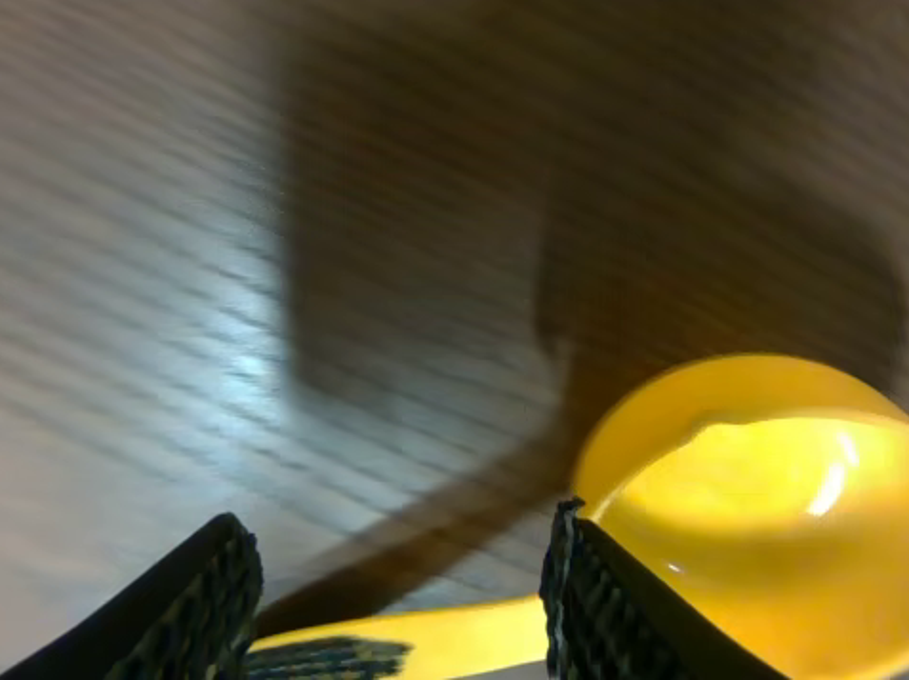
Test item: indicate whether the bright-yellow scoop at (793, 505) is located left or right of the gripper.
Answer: right
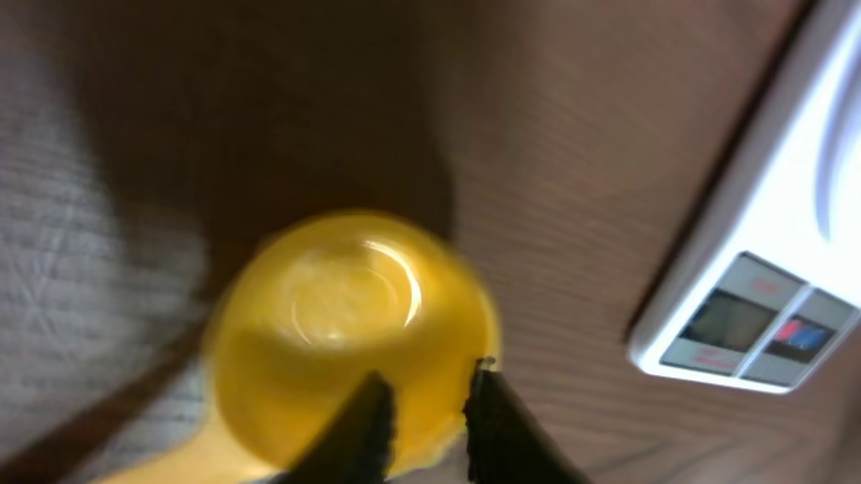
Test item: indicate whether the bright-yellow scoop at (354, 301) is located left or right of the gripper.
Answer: left
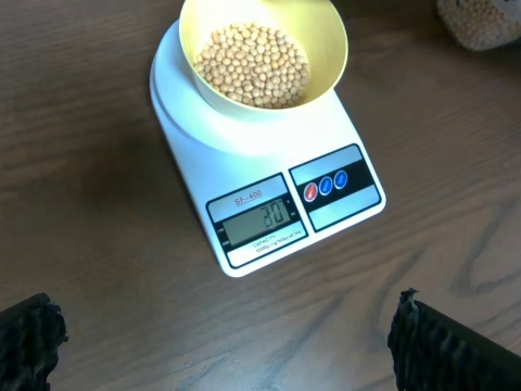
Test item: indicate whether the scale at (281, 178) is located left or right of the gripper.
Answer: right
